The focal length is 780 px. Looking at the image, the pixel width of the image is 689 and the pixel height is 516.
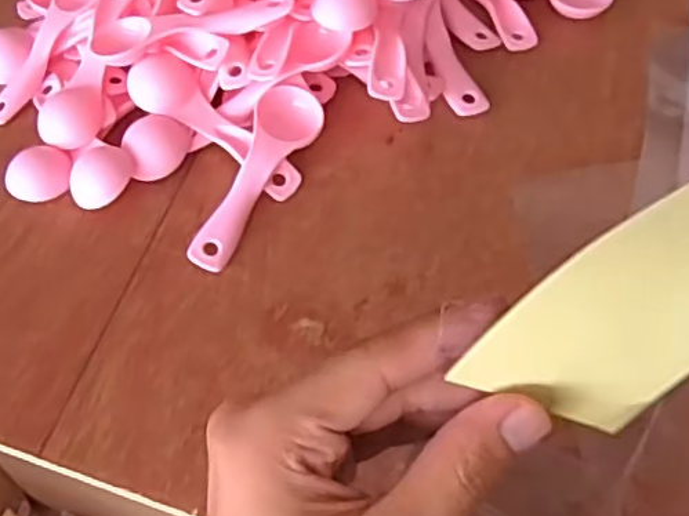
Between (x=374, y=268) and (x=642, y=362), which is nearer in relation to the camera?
(x=642, y=362)

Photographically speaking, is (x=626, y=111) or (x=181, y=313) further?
(x=626, y=111)

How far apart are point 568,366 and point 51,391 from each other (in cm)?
22.9

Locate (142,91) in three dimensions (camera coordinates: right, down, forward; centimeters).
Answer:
(-11.4, -9.4, 42.2)

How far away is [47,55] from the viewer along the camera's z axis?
17.79 inches

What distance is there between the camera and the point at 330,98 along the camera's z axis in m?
0.45

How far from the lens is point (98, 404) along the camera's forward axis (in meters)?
0.35

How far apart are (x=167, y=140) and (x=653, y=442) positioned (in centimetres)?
27.2

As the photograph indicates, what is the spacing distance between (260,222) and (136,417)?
0.12 m

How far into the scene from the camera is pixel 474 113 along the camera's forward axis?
17.71 inches

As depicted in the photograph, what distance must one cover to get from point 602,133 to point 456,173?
8.9cm

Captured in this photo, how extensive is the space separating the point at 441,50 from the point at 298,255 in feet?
0.54

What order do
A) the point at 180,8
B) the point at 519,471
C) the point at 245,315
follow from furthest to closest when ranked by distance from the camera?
the point at 180,8, the point at 245,315, the point at 519,471

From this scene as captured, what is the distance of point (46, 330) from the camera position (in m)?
0.36

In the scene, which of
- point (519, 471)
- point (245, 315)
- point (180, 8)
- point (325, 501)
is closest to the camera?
point (325, 501)

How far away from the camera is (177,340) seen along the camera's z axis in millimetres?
365

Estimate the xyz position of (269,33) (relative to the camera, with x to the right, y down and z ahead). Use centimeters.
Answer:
(-4.2, -12.6, 42.6)

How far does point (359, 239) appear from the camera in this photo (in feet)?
1.34

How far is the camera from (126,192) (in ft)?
1.33

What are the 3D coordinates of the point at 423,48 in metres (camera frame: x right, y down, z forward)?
(0.046, -0.124, 0.459)

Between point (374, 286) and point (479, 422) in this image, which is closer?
point (479, 422)

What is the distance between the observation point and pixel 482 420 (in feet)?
0.75

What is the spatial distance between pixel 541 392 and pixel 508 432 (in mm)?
18
